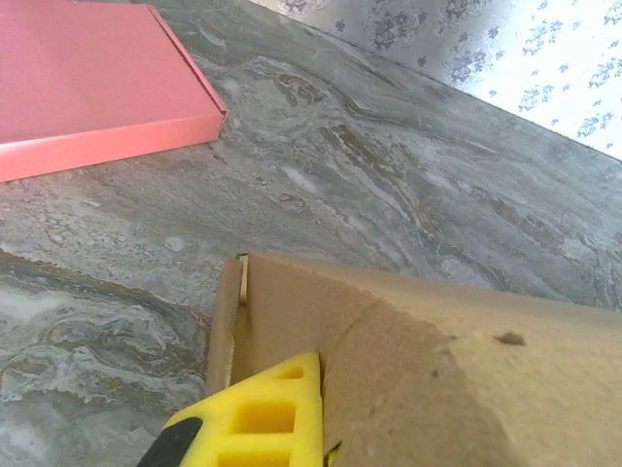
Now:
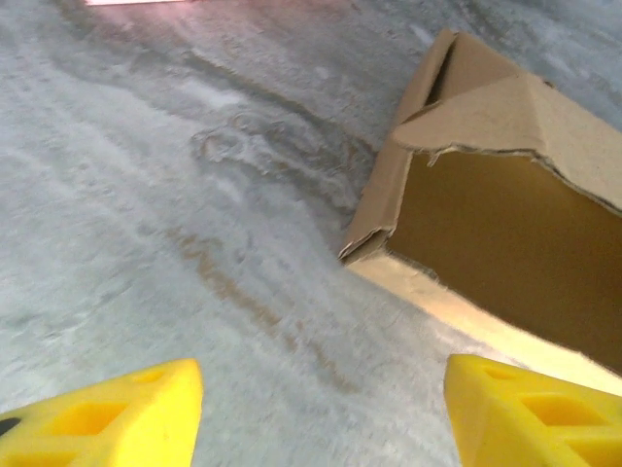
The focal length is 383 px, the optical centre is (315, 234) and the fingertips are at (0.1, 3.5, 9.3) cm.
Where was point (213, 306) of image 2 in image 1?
out of view
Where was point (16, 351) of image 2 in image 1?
out of view
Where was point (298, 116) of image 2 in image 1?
[141, 307]
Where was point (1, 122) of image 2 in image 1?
out of view
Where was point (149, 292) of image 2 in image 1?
out of view
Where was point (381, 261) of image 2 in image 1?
out of view
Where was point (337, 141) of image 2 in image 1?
[191, 330]
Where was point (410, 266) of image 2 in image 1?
out of view
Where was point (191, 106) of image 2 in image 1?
out of view
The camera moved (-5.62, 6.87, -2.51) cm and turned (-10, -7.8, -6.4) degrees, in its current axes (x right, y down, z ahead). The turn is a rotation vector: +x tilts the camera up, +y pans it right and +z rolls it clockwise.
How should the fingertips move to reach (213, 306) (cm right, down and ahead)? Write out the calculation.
Match in image 1: out of view, so can't triangulate
Estimated depth ≈ 18.6 cm
Right of the camera = (x − centre x) × depth ÷ focal length = (213 − 315) × 18.6 ÷ 383 = -5.0 cm
Down from the camera = (y − centre y) × depth ÷ focal length = (306 − 234) × 18.6 ÷ 383 = 3.5 cm
Offset = (right, down, depth) − fingertips = (-5.0, 3.5, 18.6) − (0.1, 3.5, 9.3) = (-5.1, 0.0, 9.3) cm
Would the fingertips close on that exact spot? no
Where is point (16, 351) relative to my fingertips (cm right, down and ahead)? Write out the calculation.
Match in image 1: out of view, so can't triangulate
Estimated depth ≈ 15.4 cm
Right of the camera ≈ -12.2 cm
Down from the camera ≈ 4.8 cm
Offset = (right, down, depth) − fingertips = (-12.2, 4.8, 15.4) − (0.1, 3.5, 9.3) = (-12.3, 1.3, 6.1) cm
Would the fingertips close on that exact spot? no
